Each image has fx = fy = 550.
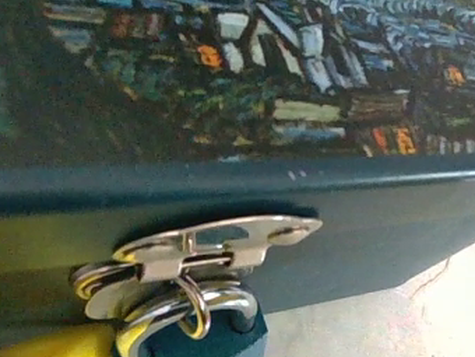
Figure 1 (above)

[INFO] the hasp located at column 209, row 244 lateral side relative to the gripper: left
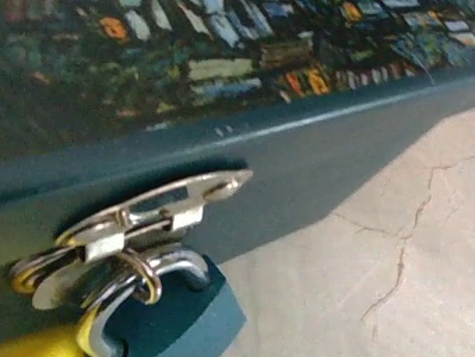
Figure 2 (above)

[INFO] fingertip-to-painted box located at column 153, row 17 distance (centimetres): 6.1
